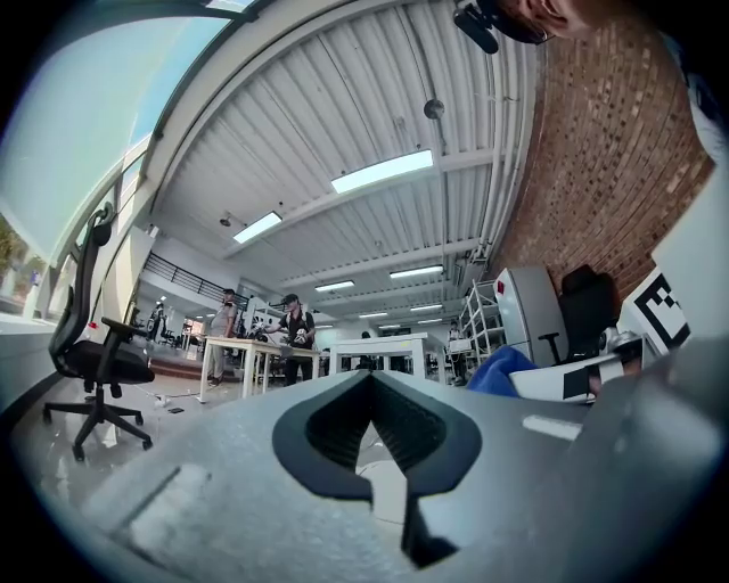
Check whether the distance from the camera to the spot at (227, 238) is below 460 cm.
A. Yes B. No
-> A. Yes
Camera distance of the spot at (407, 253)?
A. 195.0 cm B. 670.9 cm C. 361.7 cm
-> C. 361.7 cm
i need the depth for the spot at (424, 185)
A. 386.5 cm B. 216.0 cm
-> B. 216.0 cm
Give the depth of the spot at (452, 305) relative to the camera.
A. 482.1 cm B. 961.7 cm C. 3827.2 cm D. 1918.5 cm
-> A. 482.1 cm
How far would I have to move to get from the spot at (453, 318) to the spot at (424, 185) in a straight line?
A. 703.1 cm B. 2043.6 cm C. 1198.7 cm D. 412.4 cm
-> D. 412.4 cm
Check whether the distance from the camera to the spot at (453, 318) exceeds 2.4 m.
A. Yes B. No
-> A. Yes
